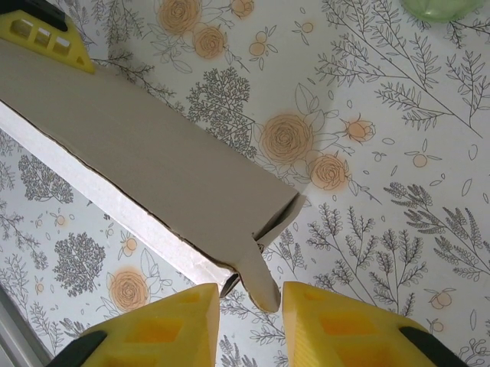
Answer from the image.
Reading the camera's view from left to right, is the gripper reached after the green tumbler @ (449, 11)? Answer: no
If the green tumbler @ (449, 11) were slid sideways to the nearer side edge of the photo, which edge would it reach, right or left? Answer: right
